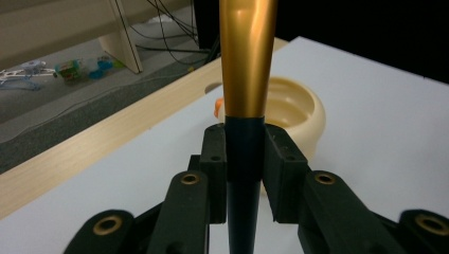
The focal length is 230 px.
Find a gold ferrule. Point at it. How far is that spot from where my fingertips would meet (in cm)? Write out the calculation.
Where the fingertips would meet: pixel (244, 142), depth: about 11.4 cm
Gold ferrule: pixel (247, 15), depth: about 7.7 cm
Forward = object depth - fingertip depth = 7.7 - 11.4 = -3.7 cm
Right of the fingertips: about -0.2 cm
Down from the fingertips: about -4.5 cm
Straight-line distance = sqrt(forward^2 + right^2 + down^2) = sqrt((-3.7)^2 + (-0.2)^2 + (-4.5)^2) = 5.8 cm
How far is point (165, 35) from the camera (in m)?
2.223
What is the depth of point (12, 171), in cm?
32.2
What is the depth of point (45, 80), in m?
1.758
